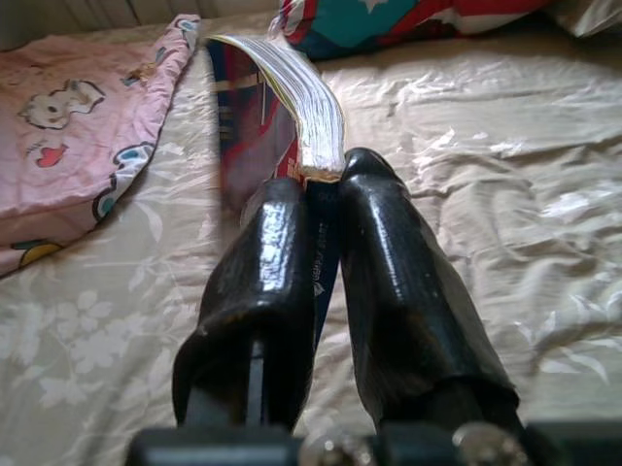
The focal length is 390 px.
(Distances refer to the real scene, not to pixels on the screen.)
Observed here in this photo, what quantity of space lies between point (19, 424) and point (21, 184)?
0.447 m

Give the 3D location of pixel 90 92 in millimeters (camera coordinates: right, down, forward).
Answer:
(-514, -328, 913)

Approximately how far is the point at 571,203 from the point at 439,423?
24.42 inches

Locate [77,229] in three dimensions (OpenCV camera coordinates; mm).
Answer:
(-356, -1, 596)

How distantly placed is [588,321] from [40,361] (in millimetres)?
642

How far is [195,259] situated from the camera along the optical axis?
0.557 meters

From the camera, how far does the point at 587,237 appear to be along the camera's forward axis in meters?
0.511

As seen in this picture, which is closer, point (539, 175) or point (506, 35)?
point (539, 175)

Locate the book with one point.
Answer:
(255, 116)

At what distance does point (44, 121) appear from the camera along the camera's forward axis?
0.844 meters

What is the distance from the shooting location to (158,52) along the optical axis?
3.211ft

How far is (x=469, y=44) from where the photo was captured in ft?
3.021

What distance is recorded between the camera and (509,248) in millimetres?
512

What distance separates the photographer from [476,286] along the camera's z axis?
0.477m

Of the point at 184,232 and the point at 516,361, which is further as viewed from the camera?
the point at 184,232

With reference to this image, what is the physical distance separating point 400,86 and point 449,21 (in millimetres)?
263

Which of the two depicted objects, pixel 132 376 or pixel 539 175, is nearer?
pixel 132 376

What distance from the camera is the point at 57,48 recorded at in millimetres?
1091
